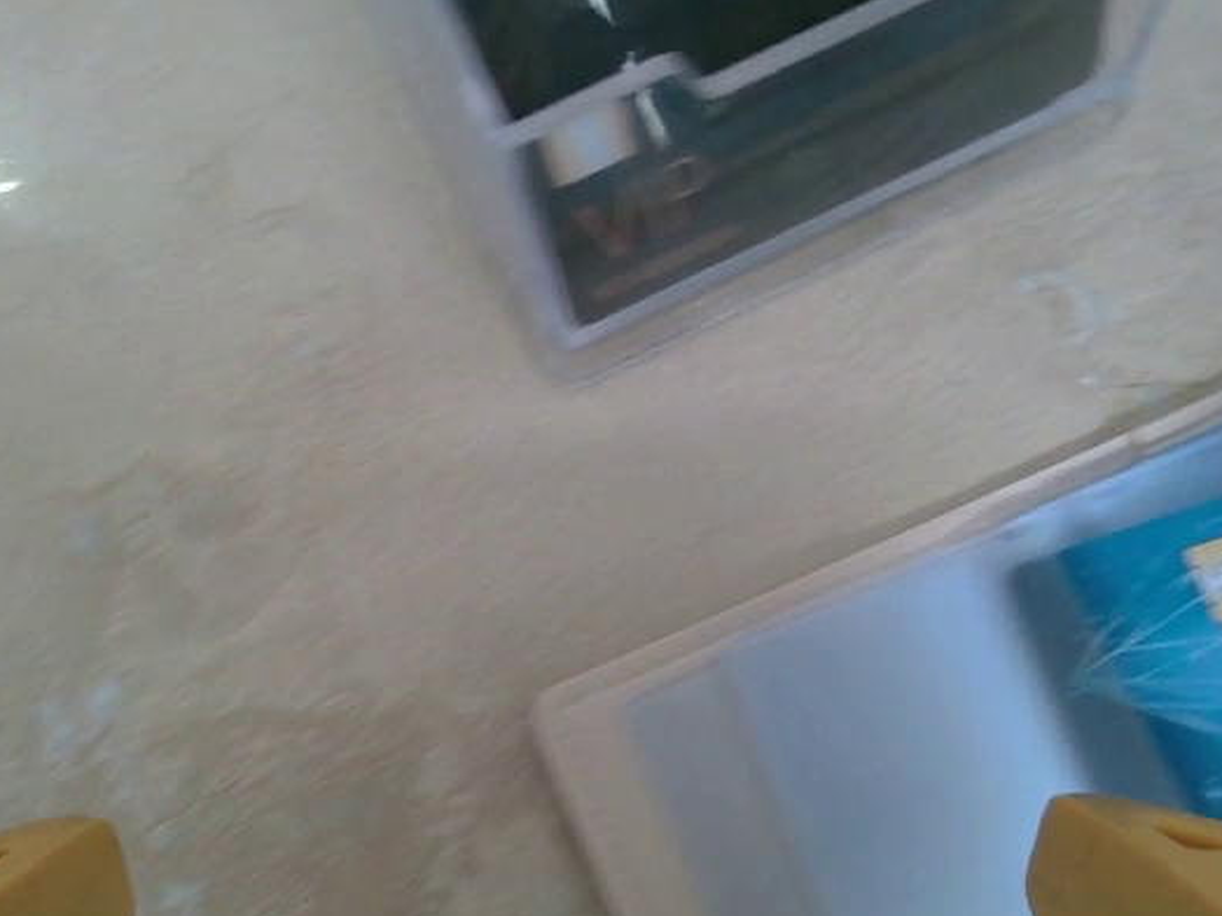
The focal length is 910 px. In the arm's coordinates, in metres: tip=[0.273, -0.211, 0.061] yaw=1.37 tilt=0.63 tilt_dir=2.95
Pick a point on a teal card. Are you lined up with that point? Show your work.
Teal card: at (1213, 648)
Going straight down, the gripper lands at: (568, 790)
Offset right in the picture ≈ 0.092 m
Offset up in the picture ≈ 0.022 m
Picture right, in the arm's axes = (cos(yaw), sin(yaw)) = (cos(1.37), sin(1.37)) = (0.199, 0.980)
Picture up, in the arm's axes = (-sin(yaw), cos(yaw)) = (-0.980, 0.199)
Move = offset right × picture right + offset up × picture up = 0.092 × (0.199, 0.980) + 0.022 × (-0.980, 0.199) = (-0.003, 0.095) m
Goal = tip + move = (0.273, -0.211) + (-0.003, 0.095) = (0.270, -0.116) m
Distance to move = √((-0.003)² + 0.095²) = 0.095 m
Lined up (within 0.02 m)? 0.095 ≥ 0.02, so no
